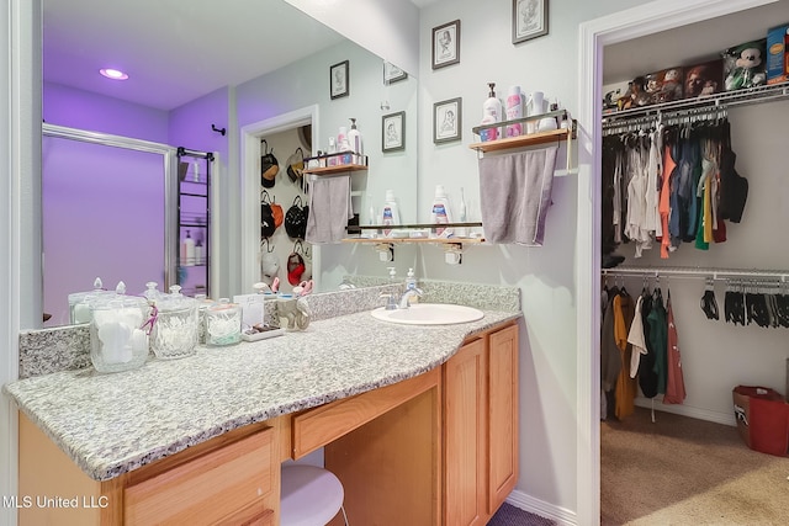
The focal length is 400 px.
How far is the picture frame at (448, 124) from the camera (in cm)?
208.8
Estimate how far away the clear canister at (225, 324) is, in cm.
126.7
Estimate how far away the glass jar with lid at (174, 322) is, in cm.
113.1
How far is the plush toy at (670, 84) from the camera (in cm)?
269.3
